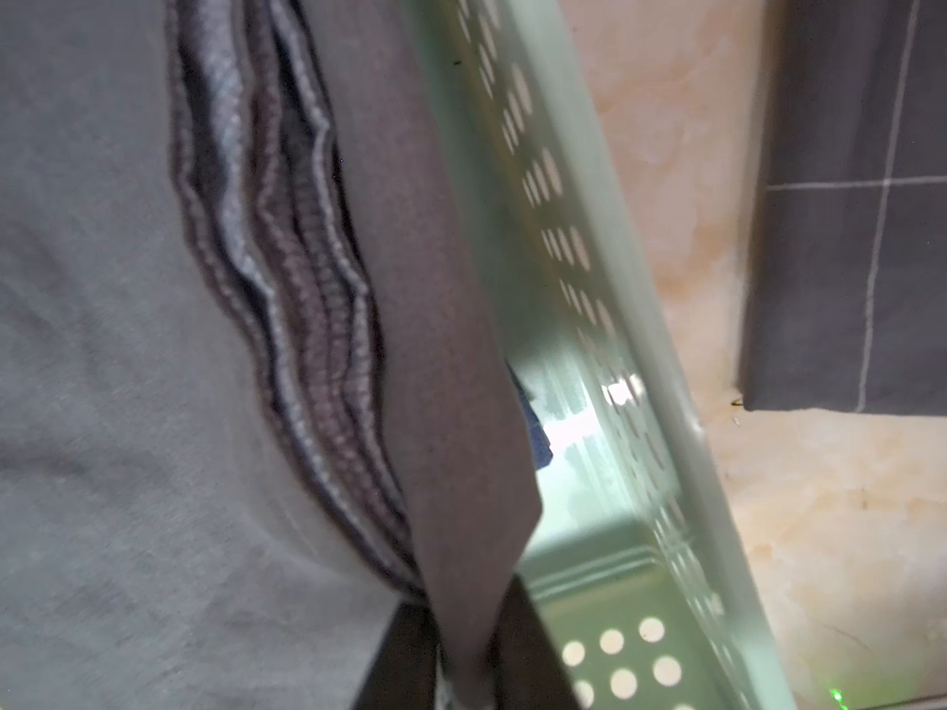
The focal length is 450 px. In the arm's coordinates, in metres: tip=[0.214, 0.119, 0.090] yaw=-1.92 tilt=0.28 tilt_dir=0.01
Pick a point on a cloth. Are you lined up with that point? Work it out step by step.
Cloth: pixel (75, 534)
Spot straight below the gripper: (478, 451)
Error right in the picture ~ -0.118 m
Error up in the picture ~ -0.007 m
Picture right, in the arm's axes = (cos(yaw), sin(yaw)) = (cos(-1.92), sin(-1.92)) = (-0.342, -0.940)
Picture up, in the arm's axes = (-sin(yaw), cos(yaw)) = (0.940, -0.342)
Move = error right * picture right + error up * picture up = -0.118 * (-0.342, -0.940) + (-0.007) * (0.940, -0.342) = (0.034, 0.113) m
Target = tip + move = (0.214, 0.119) + (0.034, 0.113) = (0.248, 0.232) m
Length of the move = sqrt(0.034**2 + 0.113**2) = 0.118 m
Lined up (within 0.02 m)? 0.118 >= 0.02, so no
